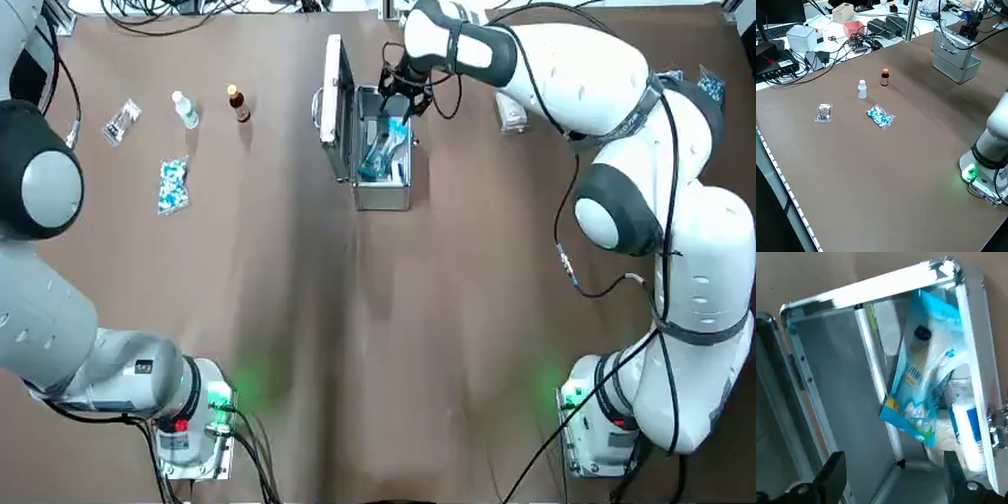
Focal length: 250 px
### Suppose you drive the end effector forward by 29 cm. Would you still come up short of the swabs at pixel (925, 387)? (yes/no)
no

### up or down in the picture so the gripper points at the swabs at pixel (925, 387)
Up in the wrist-cam view.

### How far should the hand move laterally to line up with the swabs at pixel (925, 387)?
That's 2.6 cm to the right.

